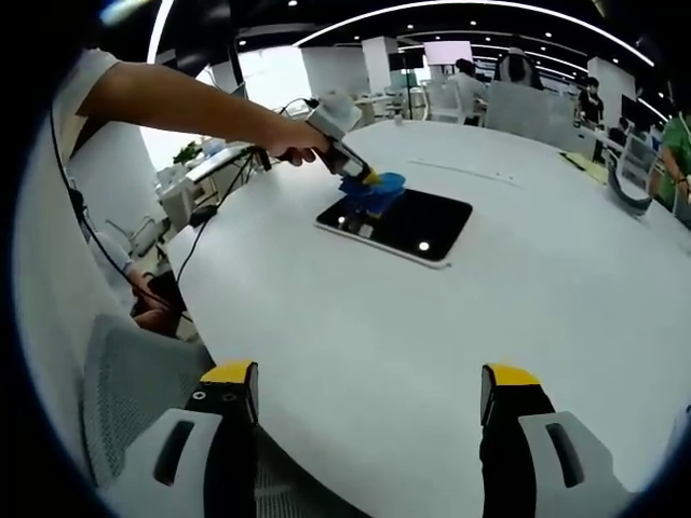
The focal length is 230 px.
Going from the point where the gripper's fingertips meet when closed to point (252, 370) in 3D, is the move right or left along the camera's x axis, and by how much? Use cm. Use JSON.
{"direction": "left", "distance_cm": 6.2}

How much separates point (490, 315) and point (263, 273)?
0.983 feet

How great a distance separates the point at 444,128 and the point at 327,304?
0.896 meters

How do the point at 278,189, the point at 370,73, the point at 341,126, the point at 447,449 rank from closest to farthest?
the point at 447,449 < the point at 341,126 < the point at 278,189 < the point at 370,73

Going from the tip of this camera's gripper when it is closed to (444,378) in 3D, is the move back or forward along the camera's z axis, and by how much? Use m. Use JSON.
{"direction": "forward", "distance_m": 0.043}

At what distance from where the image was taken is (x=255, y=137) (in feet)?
0.851

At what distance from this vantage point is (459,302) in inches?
8.76

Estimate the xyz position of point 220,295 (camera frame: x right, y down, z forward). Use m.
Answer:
(-0.206, 0.048, 0.300)

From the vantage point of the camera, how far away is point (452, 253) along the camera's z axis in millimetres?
274

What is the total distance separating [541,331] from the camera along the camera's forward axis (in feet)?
0.561

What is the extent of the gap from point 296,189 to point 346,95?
29.9 cm

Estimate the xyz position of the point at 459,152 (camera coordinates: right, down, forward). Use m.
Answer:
(0.289, -0.313, 0.541)

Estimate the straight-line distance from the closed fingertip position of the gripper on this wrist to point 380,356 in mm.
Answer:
78

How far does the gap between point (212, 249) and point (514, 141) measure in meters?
1.014

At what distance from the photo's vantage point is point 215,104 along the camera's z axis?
194 millimetres

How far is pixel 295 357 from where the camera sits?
211 mm

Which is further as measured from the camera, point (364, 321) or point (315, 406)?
point (364, 321)

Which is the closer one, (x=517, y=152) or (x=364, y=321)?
(x=364, y=321)

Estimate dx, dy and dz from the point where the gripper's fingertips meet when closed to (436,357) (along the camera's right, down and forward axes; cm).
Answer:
(6.2, 3.0, 5.8)

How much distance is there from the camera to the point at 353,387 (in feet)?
0.592

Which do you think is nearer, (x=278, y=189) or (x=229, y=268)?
(x=229, y=268)

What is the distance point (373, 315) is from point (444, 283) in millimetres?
89

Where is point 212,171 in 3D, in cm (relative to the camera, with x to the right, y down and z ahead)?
(-49.3, -31.7, 61.7)

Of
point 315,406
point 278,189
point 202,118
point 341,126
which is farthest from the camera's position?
point 278,189

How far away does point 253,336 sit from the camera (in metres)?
0.238

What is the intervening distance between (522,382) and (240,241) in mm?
456

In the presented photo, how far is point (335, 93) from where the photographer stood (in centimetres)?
25.7
